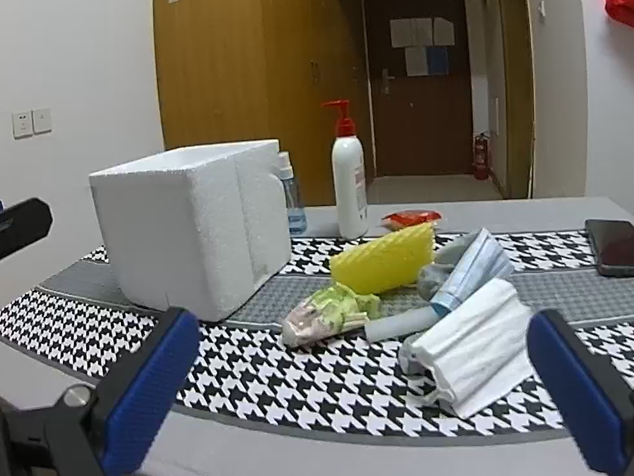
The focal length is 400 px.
(1) From end to end, how long is the green-and-pink cloth at 330,314? Measure in mm. Answer in JSON.
Solution: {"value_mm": 92}
(2) Depth of the green-and-pink cloth at 330,314 from the viewer? Measure in mm. Answer in JSON.
Solution: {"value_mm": 336}
(3) Which is the far one, the white foam box at 190,228 or the folded white towel at 477,355? Answer in JSON.
Solution: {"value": "white foam box"}
(4) Which is further into the scene, the black phone at 620,249 or the white pump bottle at 351,184? Answer in JSON.
Solution: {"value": "white pump bottle"}
(5) Compute the depth of the yellow sponge at 385,259 in camera coordinates. Measure in mm. Answer in JSON.
Solution: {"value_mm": 384}
